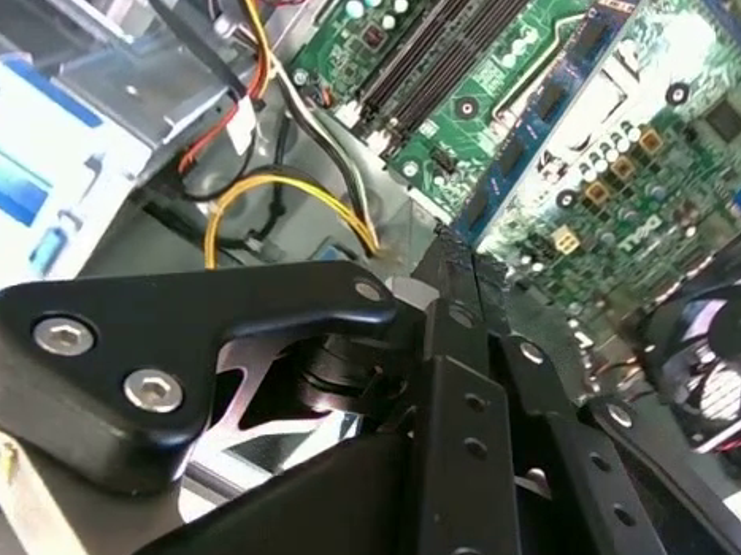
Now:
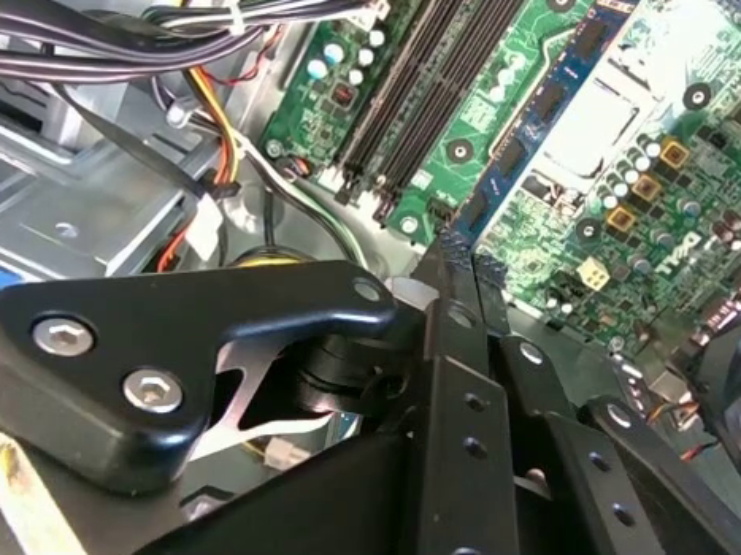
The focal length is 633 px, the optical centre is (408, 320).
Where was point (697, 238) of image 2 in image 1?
[658, 222]
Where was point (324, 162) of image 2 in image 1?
[343, 97]
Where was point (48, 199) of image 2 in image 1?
[119, 66]
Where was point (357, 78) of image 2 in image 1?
[389, 23]
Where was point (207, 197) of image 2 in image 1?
[247, 99]
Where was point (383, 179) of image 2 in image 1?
[395, 122]
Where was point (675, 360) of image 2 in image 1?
[623, 326]
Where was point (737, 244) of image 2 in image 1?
[691, 231]
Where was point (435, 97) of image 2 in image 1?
[454, 54]
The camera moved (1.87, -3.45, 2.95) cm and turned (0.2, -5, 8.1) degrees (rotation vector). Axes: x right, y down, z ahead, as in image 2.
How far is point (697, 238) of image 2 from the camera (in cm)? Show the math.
In image 1: (658, 222)
Lens distortion: small
With the camera's turn undone = (658, 222) rotated by (-0.2, 5, -8.1) degrees = (707, 181)
Parallax in y = 181 - 238 = -57 px
Pixels from centre = 181 - 320 = -139 px
Depth = (focal length * move down - pixels from centre * move ahead) / parallax = (633 * (-3.45) - (-139) * 2.95) / (-57) = (-2183.85 - (-410.05)) / (-57) = -1773.8 / (-57) = 31.1 cm
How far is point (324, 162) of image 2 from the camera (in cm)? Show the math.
In image 1: (343, 97)
Lens distortion: small
With the camera's turn undone = (343, 97) rotated by (-0.2, 5, -8.1) degrees = (368, 108)
Parallax in y = 108 - 162 = -54 px
Pixels from centre = 108 - 320 = -212 px
Depth = (focal length * move down - pixels from centre * move ahead) / parallax = (633 * (-3.45) - (-212) * 2.95) / (-54) = (-2183.85 - (-625.4)) / (-54) = -1558.45 / (-54) = 28.9 cm
